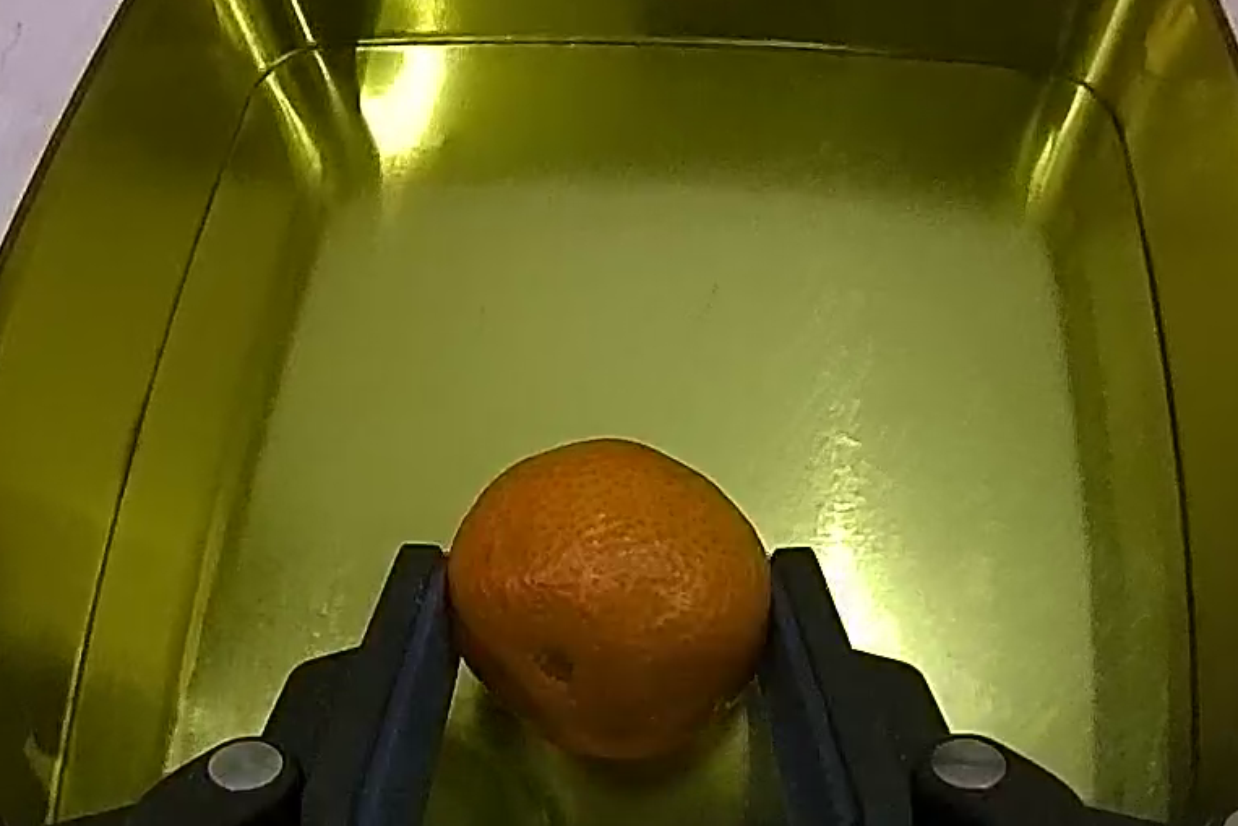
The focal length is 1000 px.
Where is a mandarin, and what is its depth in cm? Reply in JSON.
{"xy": [609, 597], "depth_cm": 10.1}
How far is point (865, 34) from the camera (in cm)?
18.1
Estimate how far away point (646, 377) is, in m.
0.160
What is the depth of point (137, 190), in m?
0.154
